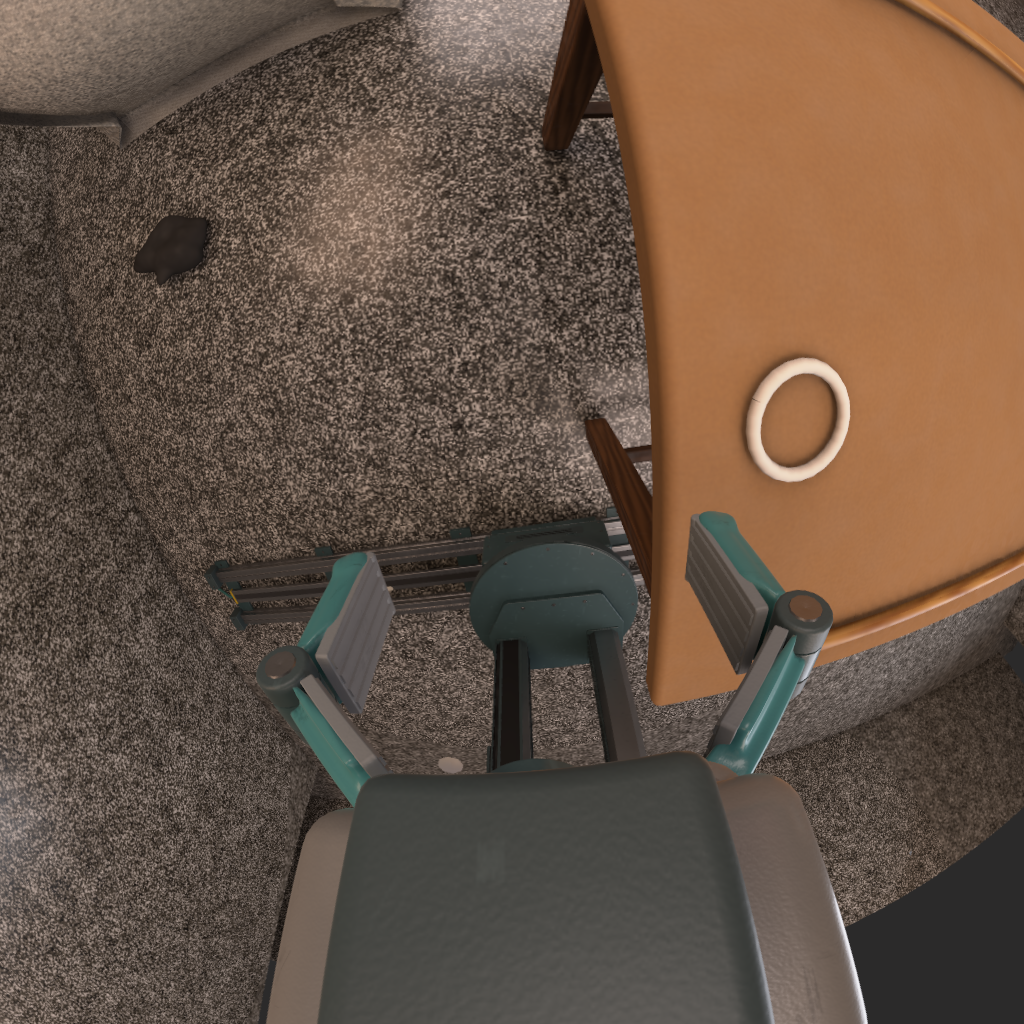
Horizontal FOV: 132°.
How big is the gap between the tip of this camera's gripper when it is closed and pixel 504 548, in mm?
977

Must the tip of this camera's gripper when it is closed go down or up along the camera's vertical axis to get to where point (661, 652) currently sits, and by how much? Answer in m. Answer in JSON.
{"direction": "down", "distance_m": 0.126}

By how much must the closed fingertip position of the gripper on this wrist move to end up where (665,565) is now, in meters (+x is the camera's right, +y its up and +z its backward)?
(0.125, -0.030, -0.228)

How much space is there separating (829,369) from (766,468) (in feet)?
0.305

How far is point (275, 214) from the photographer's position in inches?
31.95

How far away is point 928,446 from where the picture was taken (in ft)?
0.966

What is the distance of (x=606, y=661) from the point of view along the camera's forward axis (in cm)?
101.2

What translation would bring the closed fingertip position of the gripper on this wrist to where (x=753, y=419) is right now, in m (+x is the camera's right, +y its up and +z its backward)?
(0.166, 0.083, -0.146)

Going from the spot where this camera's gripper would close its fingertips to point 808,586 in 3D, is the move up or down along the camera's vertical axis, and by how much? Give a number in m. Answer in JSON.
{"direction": "down", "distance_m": 0.059}

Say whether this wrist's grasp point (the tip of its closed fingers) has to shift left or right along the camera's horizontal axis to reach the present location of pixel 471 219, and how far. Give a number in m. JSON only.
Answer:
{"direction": "left", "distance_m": 0.099}

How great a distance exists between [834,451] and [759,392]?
0.307 feet

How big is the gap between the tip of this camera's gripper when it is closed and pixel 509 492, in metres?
1.068

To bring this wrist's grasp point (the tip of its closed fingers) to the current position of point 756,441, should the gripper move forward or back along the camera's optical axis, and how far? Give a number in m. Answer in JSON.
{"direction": "forward", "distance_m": 0.153}

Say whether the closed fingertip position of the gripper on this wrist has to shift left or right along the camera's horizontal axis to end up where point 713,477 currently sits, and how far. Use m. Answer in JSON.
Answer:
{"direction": "right", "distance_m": 0.148}

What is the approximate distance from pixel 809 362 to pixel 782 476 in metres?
0.092

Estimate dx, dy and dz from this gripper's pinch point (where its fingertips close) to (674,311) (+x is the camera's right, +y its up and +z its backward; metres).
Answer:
(0.099, 0.148, -0.122)

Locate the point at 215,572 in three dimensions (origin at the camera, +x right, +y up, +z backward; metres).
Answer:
(-1.046, -0.213, -1.313)

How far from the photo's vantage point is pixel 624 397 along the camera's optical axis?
106.5cm

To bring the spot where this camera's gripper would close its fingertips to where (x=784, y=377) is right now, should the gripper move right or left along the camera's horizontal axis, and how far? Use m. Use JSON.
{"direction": "right", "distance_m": 0.186}

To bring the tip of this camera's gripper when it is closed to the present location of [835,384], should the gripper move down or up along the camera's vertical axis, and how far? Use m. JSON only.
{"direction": "up", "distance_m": 0.113}
